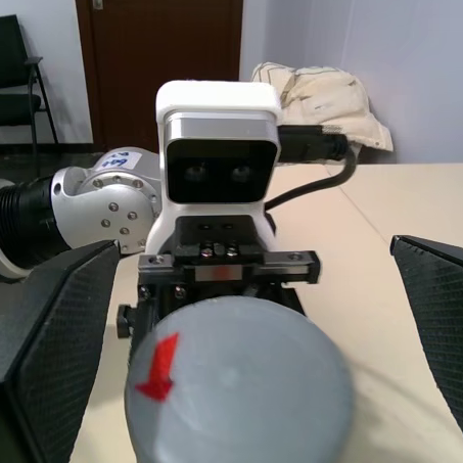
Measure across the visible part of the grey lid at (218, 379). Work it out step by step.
Real size ≈ 5.1 cm
Endpoints: (128, 379), (351, 379)
Size in pixels = 351 - 128 = 223 px
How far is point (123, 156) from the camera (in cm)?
24.9
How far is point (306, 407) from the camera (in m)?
0.08
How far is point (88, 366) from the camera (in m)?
0.08
